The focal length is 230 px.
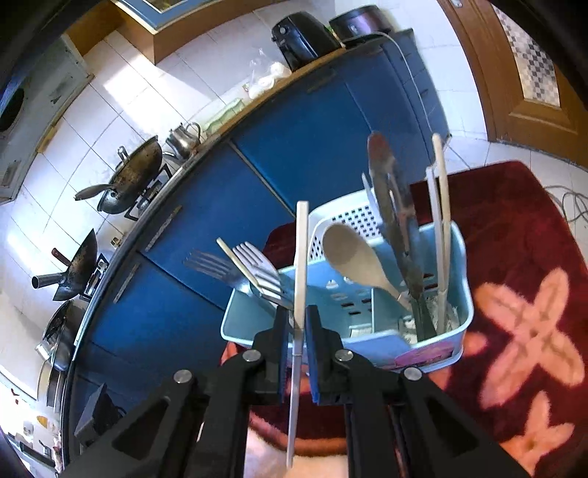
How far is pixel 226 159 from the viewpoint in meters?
0.542

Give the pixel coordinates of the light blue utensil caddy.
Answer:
(459, 294)

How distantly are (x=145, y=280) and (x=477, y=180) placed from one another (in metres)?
0.784

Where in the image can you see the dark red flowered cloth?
(515,257)

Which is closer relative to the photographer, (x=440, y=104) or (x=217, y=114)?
(x=217, y=114)

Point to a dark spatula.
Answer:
[393,220]

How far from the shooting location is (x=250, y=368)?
7.1 cm

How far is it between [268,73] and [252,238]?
0.715m

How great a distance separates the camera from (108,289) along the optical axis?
1.542 ft

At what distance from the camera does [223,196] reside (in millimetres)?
575

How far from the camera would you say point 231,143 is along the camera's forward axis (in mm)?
538

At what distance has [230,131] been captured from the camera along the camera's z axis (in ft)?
1.664

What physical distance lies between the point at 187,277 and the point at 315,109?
649 millimetres

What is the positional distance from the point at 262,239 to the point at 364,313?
0.493 metres

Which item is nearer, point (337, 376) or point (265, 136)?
point (337, 376)

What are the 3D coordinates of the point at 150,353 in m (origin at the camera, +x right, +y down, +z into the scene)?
(-0.487, 0.332, 0.591)

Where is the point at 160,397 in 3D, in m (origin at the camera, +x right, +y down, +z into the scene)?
(-0.042, 0.045, 0.051)

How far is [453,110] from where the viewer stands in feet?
3.047

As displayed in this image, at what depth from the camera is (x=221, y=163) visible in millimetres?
538

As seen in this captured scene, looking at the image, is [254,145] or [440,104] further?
[440,104]

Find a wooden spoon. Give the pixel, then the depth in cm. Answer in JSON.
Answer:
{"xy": [357, 257], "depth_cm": 14.2}
